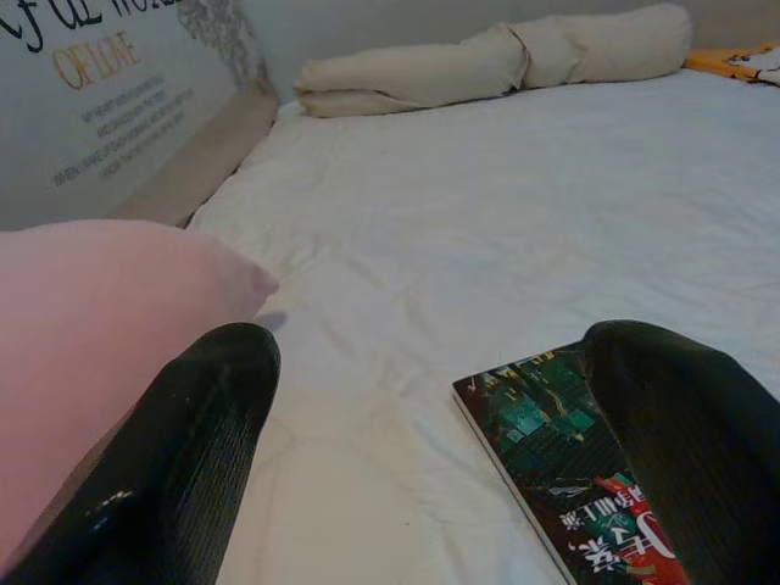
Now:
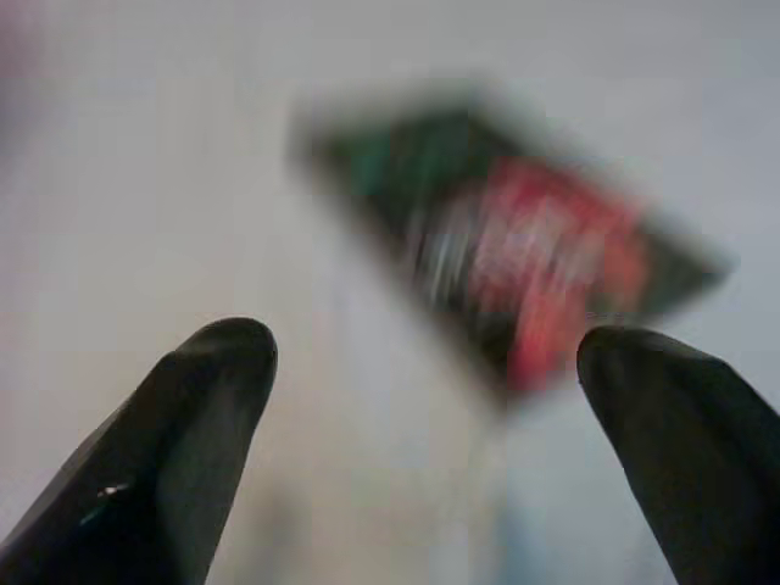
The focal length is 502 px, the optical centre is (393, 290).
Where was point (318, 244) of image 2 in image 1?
[485, 501]
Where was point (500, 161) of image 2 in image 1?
hidden
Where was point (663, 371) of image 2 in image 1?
on the gripper
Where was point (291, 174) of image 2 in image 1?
[461, 422]
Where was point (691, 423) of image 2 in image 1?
on the gripper
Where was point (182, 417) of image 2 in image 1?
on the gripper
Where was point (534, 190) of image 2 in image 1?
hidden
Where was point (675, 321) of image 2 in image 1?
out of view
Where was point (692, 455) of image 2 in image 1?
on the gripper
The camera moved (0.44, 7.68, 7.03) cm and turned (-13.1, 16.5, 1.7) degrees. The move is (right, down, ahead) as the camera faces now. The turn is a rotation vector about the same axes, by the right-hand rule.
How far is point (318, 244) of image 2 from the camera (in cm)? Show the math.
Match in image 1: (485, 501)
Lens distortion: small
With the camera's turn undone = (485, 501) rotated by (13.1, -16.5, -1.7) degrees = (342, 373)
Parallax in y = 373 - 244 = 129 px
Pixels from centre = 373 - 290 = 83 px
Depth = (focal length * move down - pixels from centre * move ahead) / parallax = (502 * 7.68 - 83 * 7.03) / 129 = (3855.36 - 583.49) / 129 = 3271.87 / 129 = 25.4 cm
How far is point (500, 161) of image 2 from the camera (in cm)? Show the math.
Match in image 1: hidden, so can't triangulate
Estimated depth: about 29.9 cm
